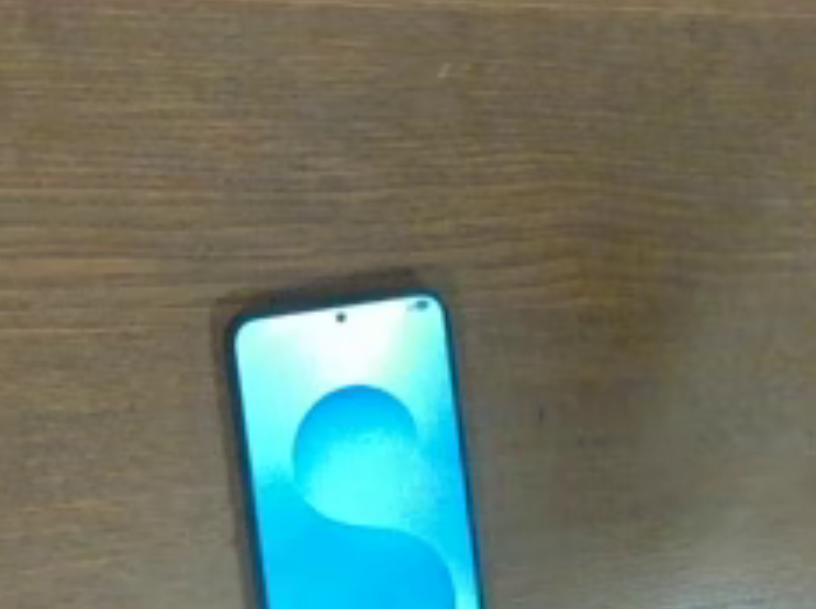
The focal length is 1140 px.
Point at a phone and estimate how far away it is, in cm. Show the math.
Pixel: (341, 365)
Edge pixels: (253, 558), (475, 530)
Size in the image = √((475 - 253)² + (558 - 530)²) = 224 px
Physical size ≈ 7.6 cm
Depth = focal length · physical size / size in the image = 1140 · 7.6 / 224 = 38.7 cm
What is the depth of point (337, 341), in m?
0.371
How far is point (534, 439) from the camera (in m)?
0.404
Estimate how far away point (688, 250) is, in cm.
42.8
